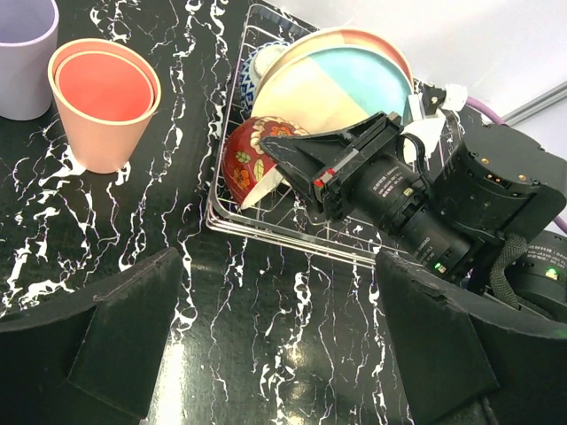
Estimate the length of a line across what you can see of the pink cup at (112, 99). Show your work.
Real span ~ 8.7 cm
Edges: (61, 116), (159, 85)
Span in pixels = sqrt((159 - 61)**2 + (116 - 85)**2) = 103 px
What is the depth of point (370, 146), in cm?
28.7
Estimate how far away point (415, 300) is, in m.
0.11
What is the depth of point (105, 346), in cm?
8.5
